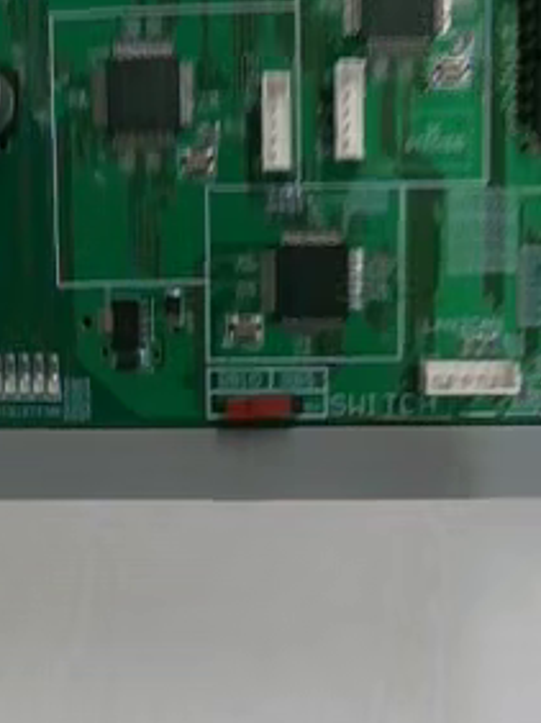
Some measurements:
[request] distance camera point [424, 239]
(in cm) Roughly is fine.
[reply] About 14 cm
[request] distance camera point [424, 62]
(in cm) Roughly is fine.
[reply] About 14 cm
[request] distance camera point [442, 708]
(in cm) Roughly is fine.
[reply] About 29 cm
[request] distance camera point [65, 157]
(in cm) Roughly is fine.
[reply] About 13 cm
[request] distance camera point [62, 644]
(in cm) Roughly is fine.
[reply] About 28 cm
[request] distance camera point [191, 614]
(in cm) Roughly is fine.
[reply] About 28 cm
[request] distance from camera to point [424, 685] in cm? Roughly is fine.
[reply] About 29 cm
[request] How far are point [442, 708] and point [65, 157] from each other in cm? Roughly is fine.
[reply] About 21 cm
